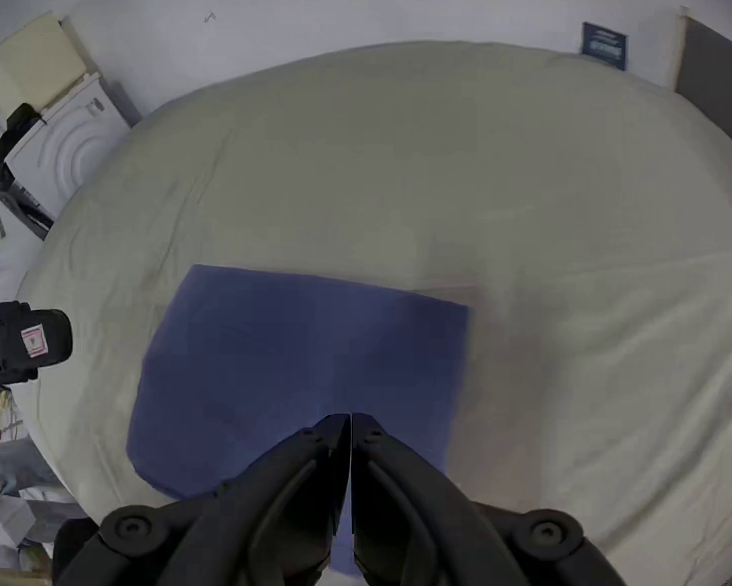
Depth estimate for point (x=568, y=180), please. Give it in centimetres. About 23.8 cm
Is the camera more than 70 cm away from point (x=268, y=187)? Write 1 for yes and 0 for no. 0
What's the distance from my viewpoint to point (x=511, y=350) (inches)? About 7.0 in
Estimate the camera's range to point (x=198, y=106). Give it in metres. About 0.635 m
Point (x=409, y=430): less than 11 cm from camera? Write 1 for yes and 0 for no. 0
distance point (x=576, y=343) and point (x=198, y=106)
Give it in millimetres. About 994 mm
